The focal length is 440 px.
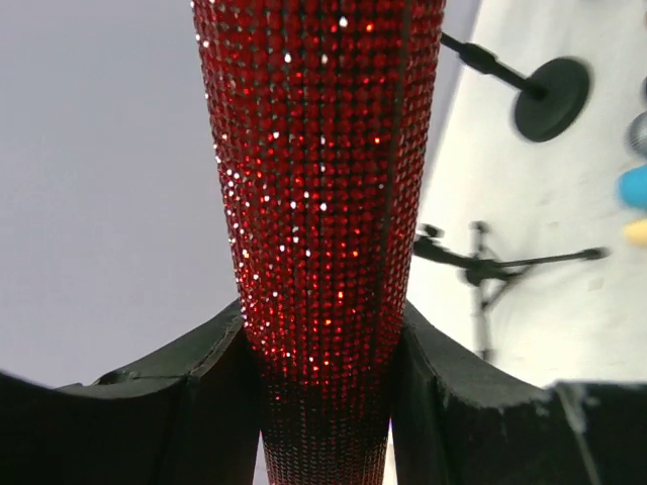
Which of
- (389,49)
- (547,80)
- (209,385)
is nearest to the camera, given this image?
(389,49)

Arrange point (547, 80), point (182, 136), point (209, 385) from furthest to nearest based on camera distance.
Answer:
point (182, 136)
point (547, 80)
point (209, 385)

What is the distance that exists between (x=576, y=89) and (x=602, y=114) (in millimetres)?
47

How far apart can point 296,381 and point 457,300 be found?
0.561m

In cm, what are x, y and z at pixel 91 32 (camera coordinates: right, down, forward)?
(-28.8, -26.1, 55.5)

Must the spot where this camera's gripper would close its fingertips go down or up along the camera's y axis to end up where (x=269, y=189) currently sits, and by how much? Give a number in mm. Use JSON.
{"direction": "up", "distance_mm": 26}

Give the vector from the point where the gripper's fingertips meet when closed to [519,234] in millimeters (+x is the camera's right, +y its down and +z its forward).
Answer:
(245, -28, 389)

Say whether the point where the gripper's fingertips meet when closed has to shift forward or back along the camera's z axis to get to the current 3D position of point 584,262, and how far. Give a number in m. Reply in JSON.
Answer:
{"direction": "forward", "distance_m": 0.297}

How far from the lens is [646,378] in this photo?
364 mm

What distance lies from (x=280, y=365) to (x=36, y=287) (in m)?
0.594

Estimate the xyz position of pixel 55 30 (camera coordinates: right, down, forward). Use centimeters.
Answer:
(-32.3, -25.5, 54.0)

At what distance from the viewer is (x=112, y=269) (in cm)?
59.3

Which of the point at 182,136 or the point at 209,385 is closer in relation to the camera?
the point at 209,385

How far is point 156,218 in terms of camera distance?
0.607 m

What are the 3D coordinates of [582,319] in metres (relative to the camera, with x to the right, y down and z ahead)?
(0.265, 0.079, 0.432)

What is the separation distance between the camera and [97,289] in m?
0.588

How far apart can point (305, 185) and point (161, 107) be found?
23.58 inches

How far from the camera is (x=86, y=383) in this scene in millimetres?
593

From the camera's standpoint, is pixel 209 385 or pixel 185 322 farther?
pixel 185 322

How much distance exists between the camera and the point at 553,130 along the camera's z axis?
0.524m

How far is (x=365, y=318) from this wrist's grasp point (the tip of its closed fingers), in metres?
0.071

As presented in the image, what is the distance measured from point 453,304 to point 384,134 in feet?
1.938

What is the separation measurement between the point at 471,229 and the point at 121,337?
51.1 centimetres

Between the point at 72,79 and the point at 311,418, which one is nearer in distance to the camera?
the point at 311,418

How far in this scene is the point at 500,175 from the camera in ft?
1.957

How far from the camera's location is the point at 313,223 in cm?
6.5

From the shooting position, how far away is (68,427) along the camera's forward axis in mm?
44
